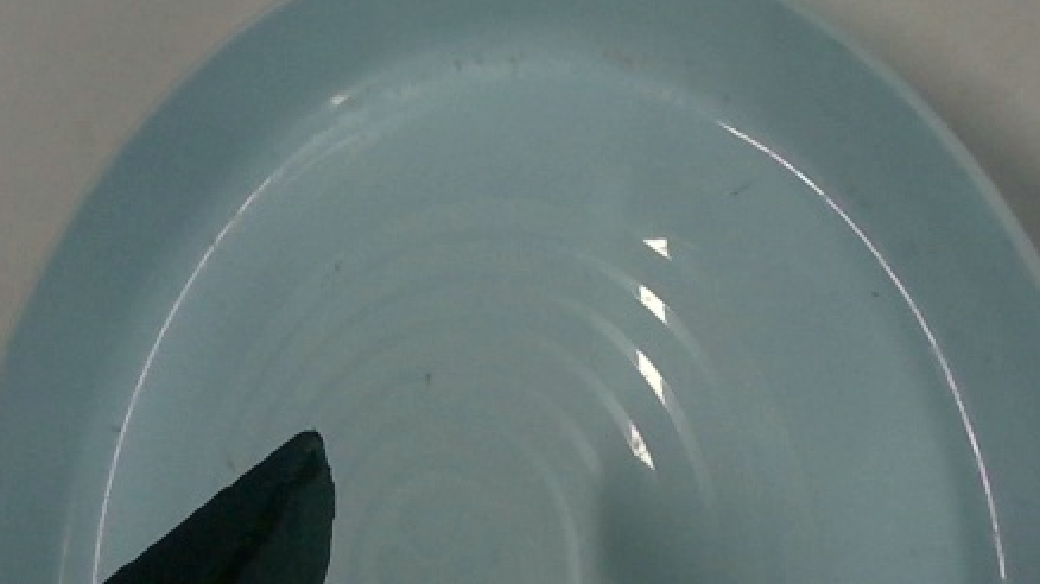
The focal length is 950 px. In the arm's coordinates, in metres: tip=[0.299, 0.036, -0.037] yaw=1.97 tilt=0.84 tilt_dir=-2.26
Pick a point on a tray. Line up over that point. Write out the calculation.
Tray: at (556, 435)
Going straight down, the gripper lands at: (776, 472)
Offset right in the picture ≈ -0.032 m
Offset up in the picture ≈ 0.004 m
Picture right, in the arm's axes = (cos(yaw), sin(yaw)) = (cos(1.97), sin(1.97)) = (-0.389, 0.921)
Picture up, in the arm's axes = (-sin(yaw), cos(yaw)) = (-0.921, -0.389)
Move = offset right * picture right + offset up * picture up = -0.032 * (-0.389, 0.921) + 0.004 * (-0.921, -0.389) = (0.009, -0.031) m
Target = tip + move = (0.299, 0.036) + (0.009, -0.031) = (0.308, 0.005) m
Length of the move = sqrt(0.009^2 + (-0.031)^2) = 0.032 m
Lined up before the move (within 0.02 m)? 0.032 >= 0.02, so no
